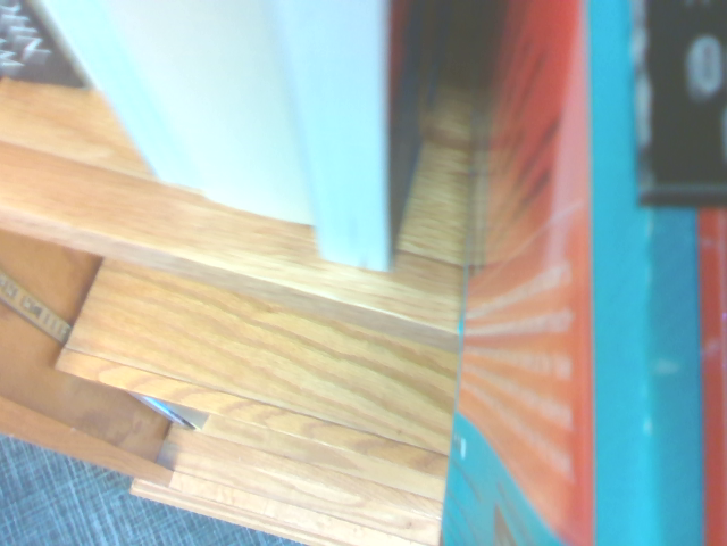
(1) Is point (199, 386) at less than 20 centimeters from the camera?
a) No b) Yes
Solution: a) No
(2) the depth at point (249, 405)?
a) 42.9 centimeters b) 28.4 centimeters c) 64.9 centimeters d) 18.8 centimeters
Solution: a) 42.9 centimeters
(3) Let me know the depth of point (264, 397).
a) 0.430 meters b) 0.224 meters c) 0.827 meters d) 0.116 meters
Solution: a) 0.430 meters
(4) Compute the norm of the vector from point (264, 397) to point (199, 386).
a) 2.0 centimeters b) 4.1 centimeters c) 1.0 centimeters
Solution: b) 4.1 centimeters
